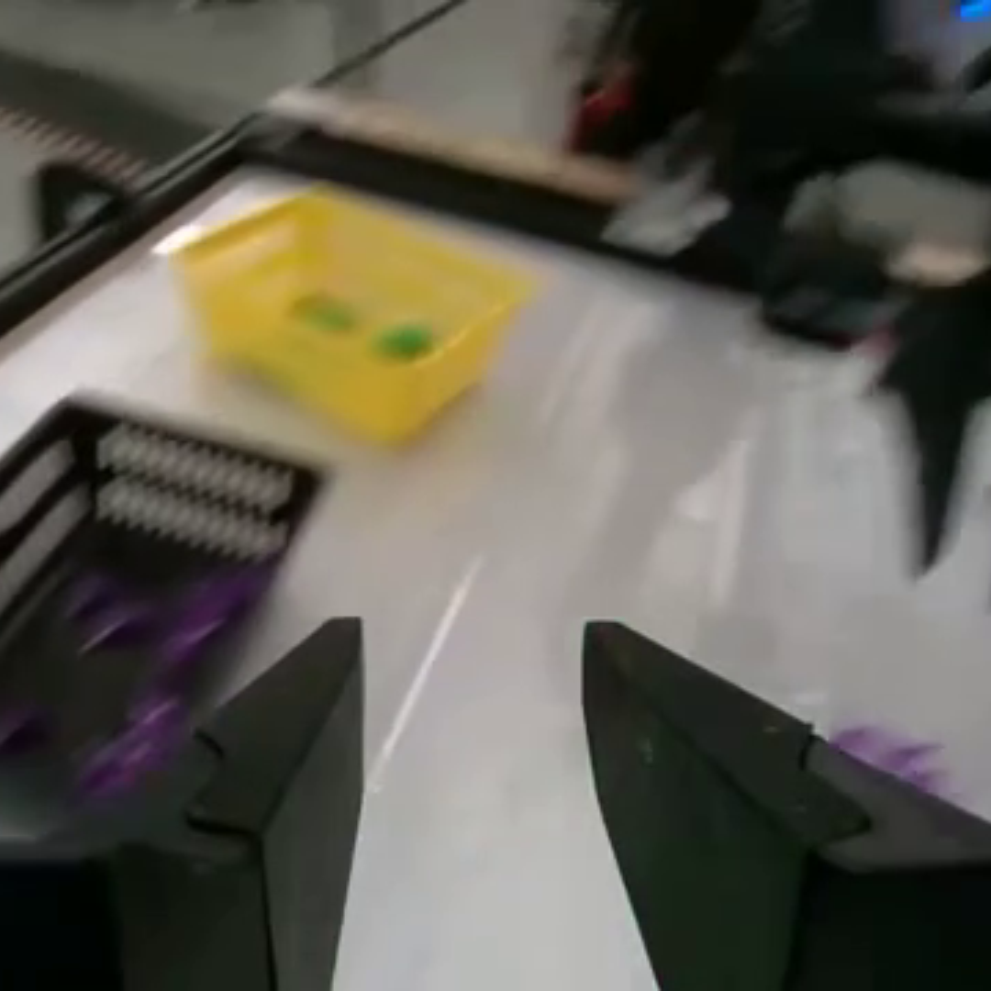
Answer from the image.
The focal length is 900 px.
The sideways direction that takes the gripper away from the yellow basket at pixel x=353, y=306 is right.
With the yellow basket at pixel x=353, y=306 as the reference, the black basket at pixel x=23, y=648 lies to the left in the picture.
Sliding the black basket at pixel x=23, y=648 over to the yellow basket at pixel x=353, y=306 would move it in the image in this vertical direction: up.
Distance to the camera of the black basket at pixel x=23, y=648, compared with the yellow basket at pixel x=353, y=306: closer.
